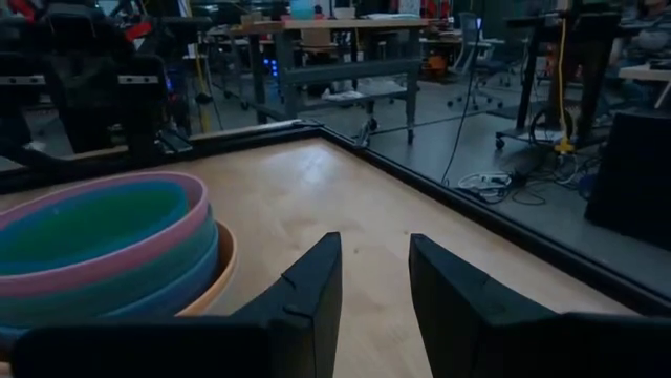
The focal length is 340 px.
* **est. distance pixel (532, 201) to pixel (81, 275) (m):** 2.25
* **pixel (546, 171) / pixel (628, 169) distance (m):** 0.86
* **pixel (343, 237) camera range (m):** 0.40
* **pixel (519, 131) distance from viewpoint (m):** 2.84
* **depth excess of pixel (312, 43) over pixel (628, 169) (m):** 2.28
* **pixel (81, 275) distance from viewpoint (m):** 0.17
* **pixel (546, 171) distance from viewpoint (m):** 2.41
